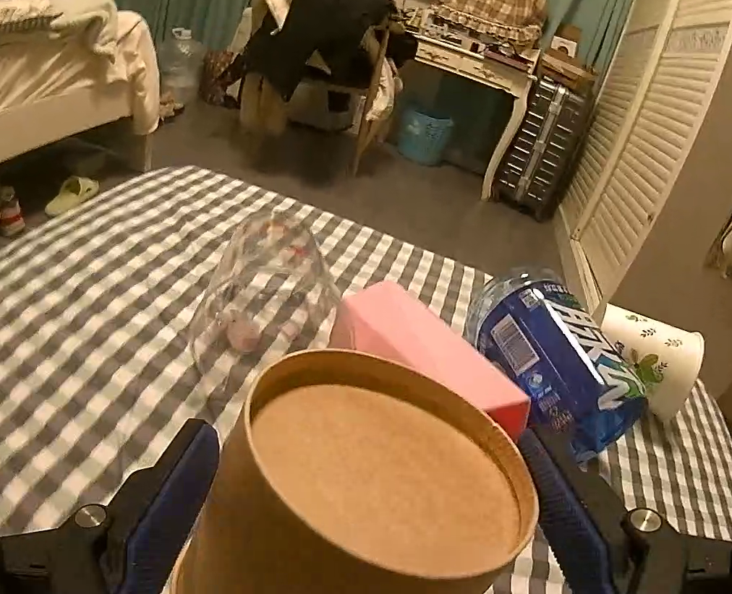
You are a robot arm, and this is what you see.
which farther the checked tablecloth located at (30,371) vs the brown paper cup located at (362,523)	The checked tablecloth
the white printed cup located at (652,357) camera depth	0.255 metres
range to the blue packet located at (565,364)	0.205 metres
